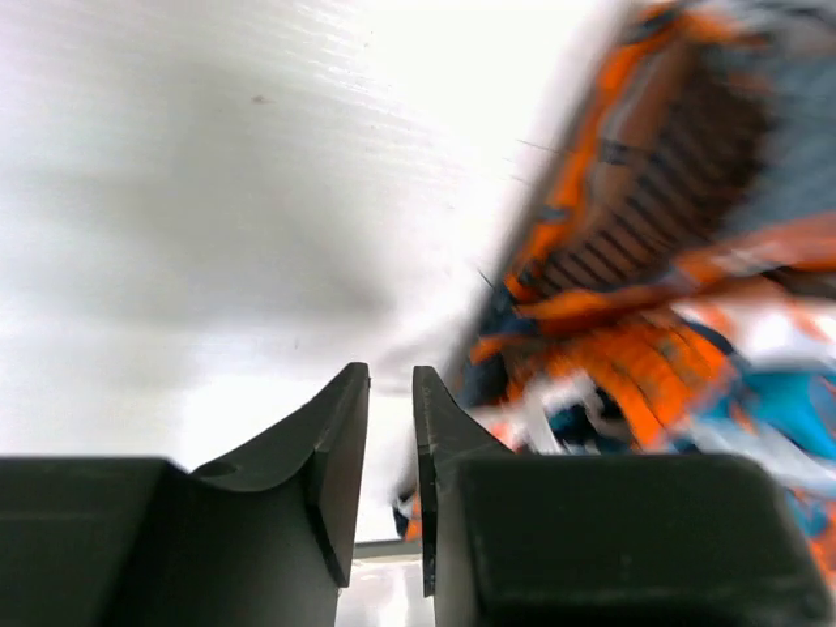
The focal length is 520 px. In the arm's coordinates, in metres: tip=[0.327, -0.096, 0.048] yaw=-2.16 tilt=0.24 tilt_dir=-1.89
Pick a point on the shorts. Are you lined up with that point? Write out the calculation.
Shorts: at (653, 261)
Going straight down, the gripper lands at: (374, 299)
Error right in the image ≈ 0.075 m
Error up in the image ≈ 0.027 m
Image right, in the arm's axes = (cos(yaw), sin(yaw)) = (cos(-2.16), sin(-2.16)) = (-0.556, -0.831)
Image up, in the arm's axes = (-sin(yaw), cos(yaw)) = (0.831, -0.556)
Move = error right × image right + error up × image up = 0.075 × (-0.556, -0.831) + 0.027 × (0.831, -0.556) = (-0.019, -0.077) m
New position = tip + move = (0.327, -0.096) + (-0.019, -0.077) = (0.308, -0.173) m
Distance to move = √((-0.019)² + (-0.077)²) = 0.079 m
Lined up (within 0.02 m)? 0.079 ≥ 0.02, so no
